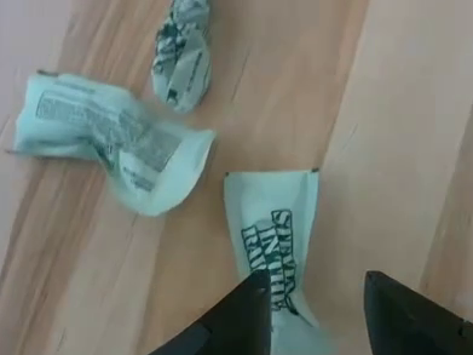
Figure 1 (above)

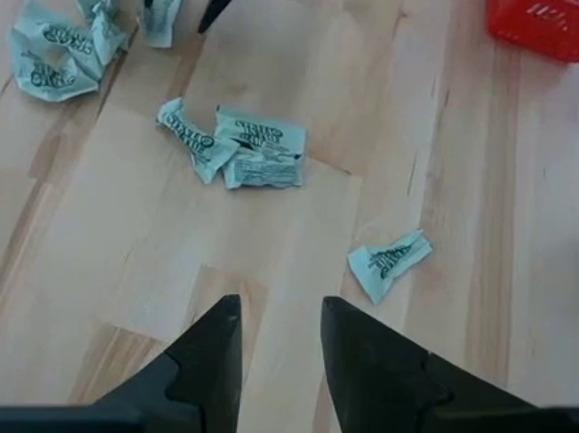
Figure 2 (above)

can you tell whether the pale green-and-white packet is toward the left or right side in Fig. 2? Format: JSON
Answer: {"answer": "right"}
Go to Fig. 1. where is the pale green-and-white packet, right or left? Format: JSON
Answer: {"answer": "left"}
